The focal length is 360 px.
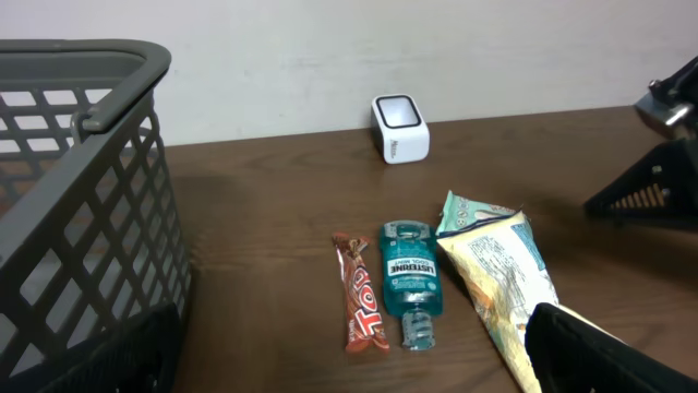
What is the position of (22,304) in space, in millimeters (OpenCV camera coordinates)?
(-138, 45, 147)

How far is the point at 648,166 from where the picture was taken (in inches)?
11.37

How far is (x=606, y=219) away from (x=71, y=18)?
0.770 meters

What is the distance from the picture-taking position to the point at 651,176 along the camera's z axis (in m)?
0.284

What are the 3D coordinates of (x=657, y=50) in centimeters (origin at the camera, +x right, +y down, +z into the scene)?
(69.6, -33.3, 79.9)

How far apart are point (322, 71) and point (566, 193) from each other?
1.601 feet

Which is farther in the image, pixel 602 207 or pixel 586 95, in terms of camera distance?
pixel 586 95

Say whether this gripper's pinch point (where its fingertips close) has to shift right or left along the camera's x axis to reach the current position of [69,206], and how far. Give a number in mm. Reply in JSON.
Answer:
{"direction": "left", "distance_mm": 129}

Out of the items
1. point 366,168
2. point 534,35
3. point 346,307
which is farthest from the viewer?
point 534,35

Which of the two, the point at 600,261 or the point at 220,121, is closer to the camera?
the point at 600,261

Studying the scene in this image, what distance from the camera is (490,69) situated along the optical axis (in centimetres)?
74.4

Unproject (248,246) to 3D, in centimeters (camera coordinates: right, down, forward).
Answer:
(-14.6, 6.9, 49.9)

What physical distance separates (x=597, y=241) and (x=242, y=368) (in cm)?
50.4

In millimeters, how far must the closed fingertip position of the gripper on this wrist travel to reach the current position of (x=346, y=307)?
342

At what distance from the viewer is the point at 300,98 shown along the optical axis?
0.702 metres

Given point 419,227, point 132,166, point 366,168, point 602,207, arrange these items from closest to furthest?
point 132,166, point 602,207, point 419,227, point 366,168

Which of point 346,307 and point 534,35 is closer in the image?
point 346,307

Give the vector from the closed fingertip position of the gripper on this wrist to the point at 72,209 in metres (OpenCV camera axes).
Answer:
(-0.133, -0.028, 0.073)

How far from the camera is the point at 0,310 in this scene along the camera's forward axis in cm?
13.5

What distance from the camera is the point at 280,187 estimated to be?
0.602m

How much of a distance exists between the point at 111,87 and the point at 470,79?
0.656m

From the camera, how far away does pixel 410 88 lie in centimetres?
73.5

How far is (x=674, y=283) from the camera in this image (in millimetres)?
452

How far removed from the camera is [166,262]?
327mm

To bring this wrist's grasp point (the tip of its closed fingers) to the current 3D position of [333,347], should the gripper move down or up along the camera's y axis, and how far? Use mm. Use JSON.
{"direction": "down", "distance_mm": 130}

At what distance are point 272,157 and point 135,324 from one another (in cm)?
61.0
